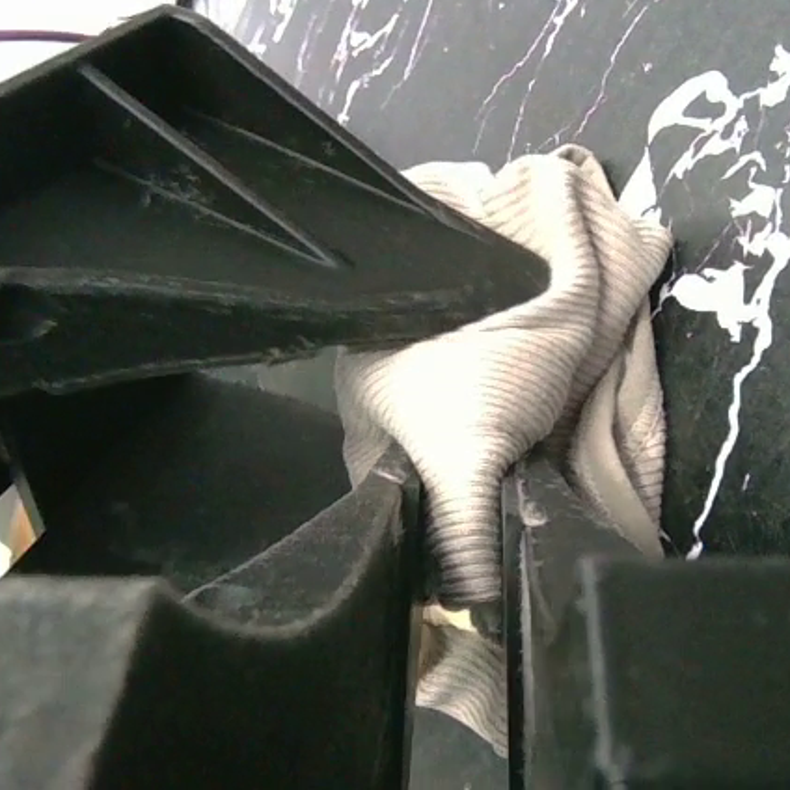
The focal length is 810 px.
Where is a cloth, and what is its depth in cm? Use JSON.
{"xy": [539, 379], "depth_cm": 13.3}
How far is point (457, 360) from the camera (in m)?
0.133
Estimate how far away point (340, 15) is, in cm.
33.5
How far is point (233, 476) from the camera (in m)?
0.174
